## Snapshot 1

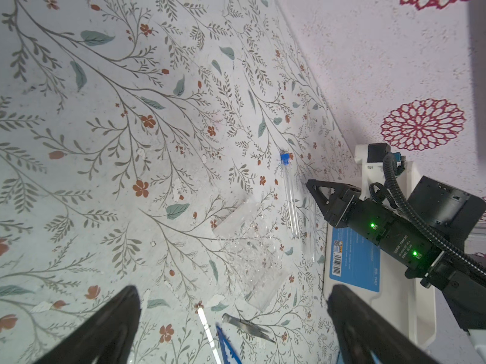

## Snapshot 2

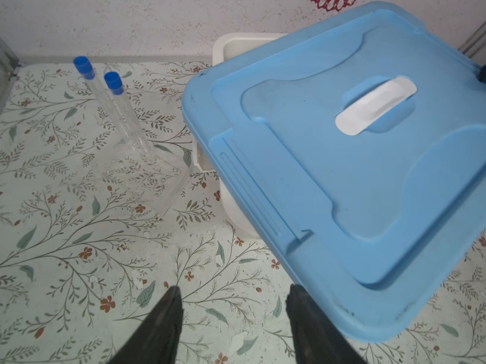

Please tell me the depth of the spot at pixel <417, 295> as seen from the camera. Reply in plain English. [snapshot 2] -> From the lens, the spot at pixel <417, 295> is about 13.2 centimetres away.
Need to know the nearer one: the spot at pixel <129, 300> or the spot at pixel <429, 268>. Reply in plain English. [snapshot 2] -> Between the spot at pixel <129, 300> and the spot at pixel <429, 268>, the one closer to the camera is the spot at pixel <429, 268>.
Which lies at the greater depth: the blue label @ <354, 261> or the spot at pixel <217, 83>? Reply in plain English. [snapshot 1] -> Between the blue label @ <354, 261> and the spot at pixel <217, 83>, the object deeper in the scene is the blue label @ <354, 261>.
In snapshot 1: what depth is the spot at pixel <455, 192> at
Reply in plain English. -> Measured from the camera, the spot at pixel <455, 192> is 25.8 centimetres away.
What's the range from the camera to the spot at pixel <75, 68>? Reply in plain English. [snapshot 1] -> The camera is separated from the spot at pixel <75, 68> by 19.7 centimetres.
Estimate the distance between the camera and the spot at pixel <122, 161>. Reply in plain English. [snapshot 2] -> The spot at pixel <122, 161> appears at a camera distance of 35.4 centimetres.
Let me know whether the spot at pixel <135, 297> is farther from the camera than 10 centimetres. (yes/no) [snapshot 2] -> Yes
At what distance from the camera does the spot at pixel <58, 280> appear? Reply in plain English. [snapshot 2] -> The range from the camera to the spot at pixel <58, 280> is 27.2 centimetres.
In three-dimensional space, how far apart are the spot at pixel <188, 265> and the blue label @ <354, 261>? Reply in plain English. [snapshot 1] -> The distance of the spot at pixel <188, 265> from the blue label @ <354, 261> is about 36.8 centimetres.
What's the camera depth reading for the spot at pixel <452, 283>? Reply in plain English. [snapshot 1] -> The distance from the camera to the spot at pixel <452, 283> comes out to 24.7 centimetres.
